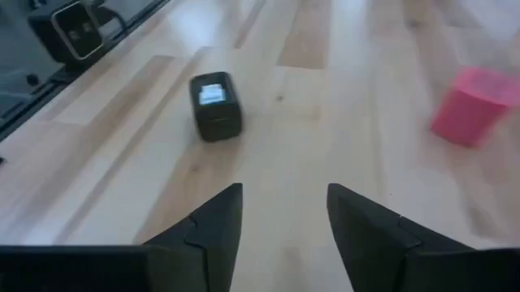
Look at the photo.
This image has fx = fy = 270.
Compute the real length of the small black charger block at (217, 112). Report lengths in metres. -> 0.048
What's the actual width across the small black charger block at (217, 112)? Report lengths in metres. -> 0.030
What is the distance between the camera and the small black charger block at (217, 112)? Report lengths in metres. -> 0.175
